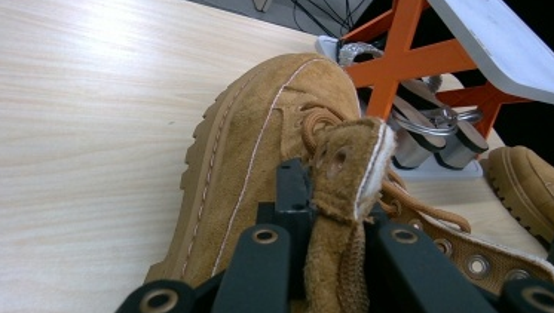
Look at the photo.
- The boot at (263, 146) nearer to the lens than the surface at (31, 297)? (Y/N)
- Y
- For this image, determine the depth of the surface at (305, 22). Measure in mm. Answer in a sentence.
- The camera is separated from the surface at (305, 22) by 1864 millimeters.
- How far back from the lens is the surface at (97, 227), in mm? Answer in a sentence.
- From the lens, the surface at (97, 227) is about 225 millimeters away.
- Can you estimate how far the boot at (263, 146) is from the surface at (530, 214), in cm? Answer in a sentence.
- In the real scene, the surface at (530, 214) and the boot at (263, 146) are separated by 50.7 centimeters, point to point.
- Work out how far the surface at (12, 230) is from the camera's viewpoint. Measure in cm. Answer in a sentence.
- The surface at (12, 230) has a depth from the camera of 20.3 centimeters.
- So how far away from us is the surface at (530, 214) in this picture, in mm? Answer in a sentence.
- The estimated depth of the surface at (530, 214) from the camera is 462 millimeters.
